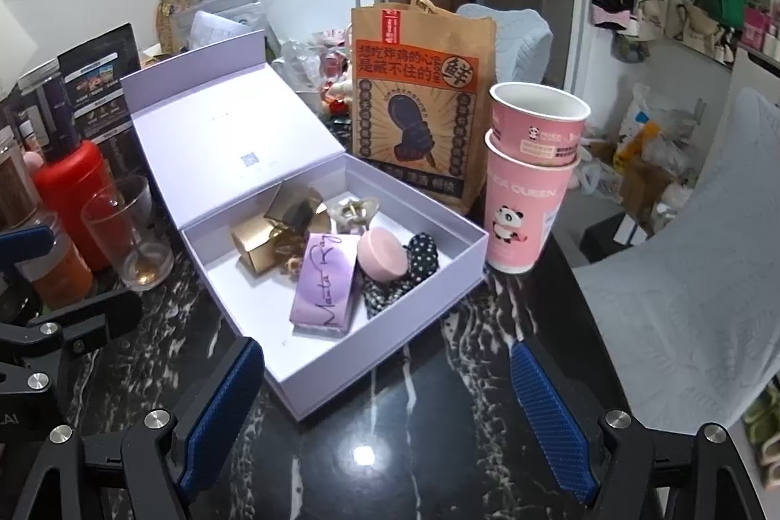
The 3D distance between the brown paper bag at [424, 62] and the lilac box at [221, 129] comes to twenty-six centimetres.
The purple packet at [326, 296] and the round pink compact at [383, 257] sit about six centimetres from each other.
